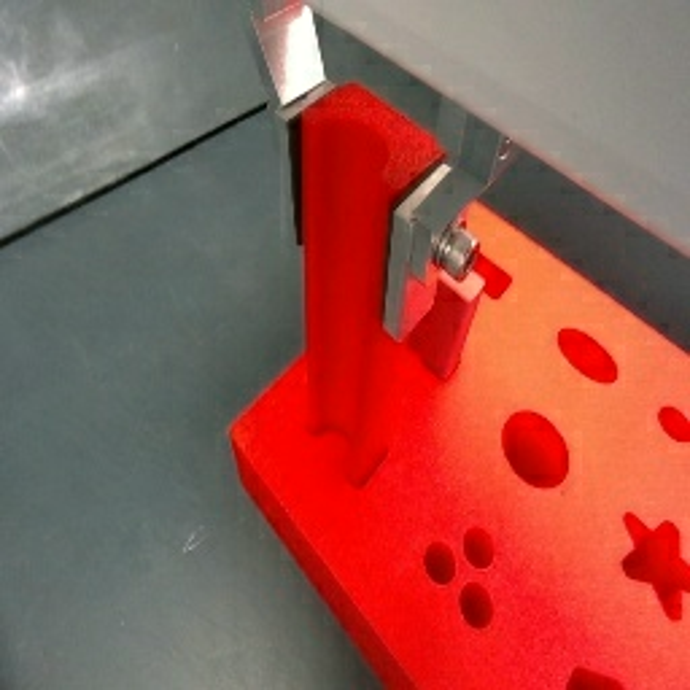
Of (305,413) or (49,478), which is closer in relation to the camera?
(305,413)

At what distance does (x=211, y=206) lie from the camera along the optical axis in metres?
0.391

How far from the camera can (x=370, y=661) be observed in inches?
8.52

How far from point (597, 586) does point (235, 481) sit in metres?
0.200

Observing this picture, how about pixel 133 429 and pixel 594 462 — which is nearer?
pixel 594 462

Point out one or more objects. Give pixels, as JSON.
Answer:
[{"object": "bar", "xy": [346, 300]}]

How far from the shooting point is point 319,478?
0.216 m

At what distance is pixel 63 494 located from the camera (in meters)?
0.257

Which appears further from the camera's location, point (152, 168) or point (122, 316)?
point (152, 168)

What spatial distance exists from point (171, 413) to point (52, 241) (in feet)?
0.602

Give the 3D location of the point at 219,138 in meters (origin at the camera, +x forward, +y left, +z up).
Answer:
(0.443, 0.124, 0.164)

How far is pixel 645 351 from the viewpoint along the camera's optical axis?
26.4 centimetres

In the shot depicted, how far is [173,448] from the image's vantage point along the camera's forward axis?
0.275 meters

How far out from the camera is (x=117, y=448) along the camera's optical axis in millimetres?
273

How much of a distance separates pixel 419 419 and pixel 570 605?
0.314 ft

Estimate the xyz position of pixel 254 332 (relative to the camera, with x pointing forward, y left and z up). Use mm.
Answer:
(323, 63, 7)

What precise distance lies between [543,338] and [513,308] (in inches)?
0.92

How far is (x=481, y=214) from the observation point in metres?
0.324
